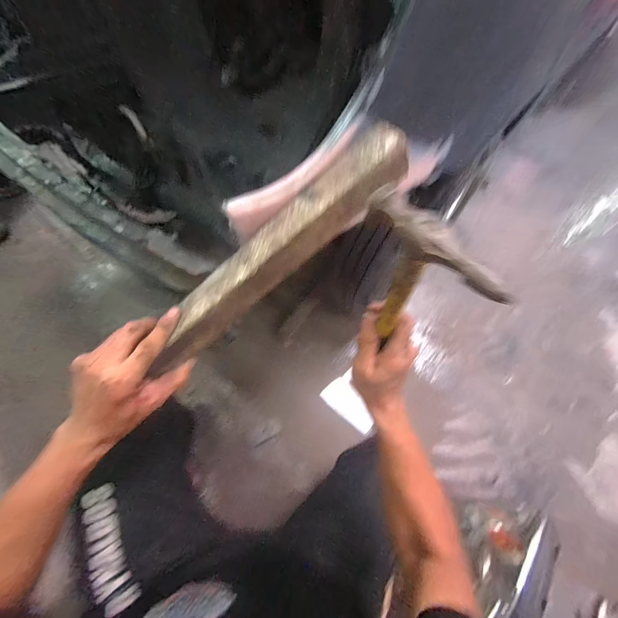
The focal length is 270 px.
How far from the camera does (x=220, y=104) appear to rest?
1.299 ft

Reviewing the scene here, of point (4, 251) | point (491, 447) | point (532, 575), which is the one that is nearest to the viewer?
point (532, 575)

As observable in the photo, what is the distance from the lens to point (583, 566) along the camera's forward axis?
719mm

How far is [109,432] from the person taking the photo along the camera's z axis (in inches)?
10.78

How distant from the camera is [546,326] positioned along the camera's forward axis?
3.269ft

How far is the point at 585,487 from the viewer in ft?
2.586

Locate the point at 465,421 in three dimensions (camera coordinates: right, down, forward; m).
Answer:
(0.501, 0.361, 0.870)

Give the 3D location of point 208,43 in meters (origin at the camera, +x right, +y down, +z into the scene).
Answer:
(-0.133, -0.351, 0.359)

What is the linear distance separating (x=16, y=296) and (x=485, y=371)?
5.765 feet

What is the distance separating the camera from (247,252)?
28.1cm

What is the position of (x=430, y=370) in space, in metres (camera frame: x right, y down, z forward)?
(0.409, 0.206, 0.917)

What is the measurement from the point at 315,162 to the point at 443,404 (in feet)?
2.956

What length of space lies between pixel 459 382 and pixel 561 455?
0.334 m

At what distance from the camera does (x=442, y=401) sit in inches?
35.60

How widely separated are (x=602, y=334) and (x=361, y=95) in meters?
1.319

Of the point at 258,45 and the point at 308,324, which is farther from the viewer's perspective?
the point at 308,324

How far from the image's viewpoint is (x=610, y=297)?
107.8 centimetres

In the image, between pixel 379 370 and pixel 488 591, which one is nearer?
pixel 379 370

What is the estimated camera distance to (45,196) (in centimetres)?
42.4

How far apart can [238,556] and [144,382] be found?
49.6cm

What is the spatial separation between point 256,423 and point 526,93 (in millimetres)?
986

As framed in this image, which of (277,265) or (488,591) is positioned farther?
(488,591)

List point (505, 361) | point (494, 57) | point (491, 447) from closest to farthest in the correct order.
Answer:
1. point (494, 57)
2. point (491, 447)
3. point (505, 361)
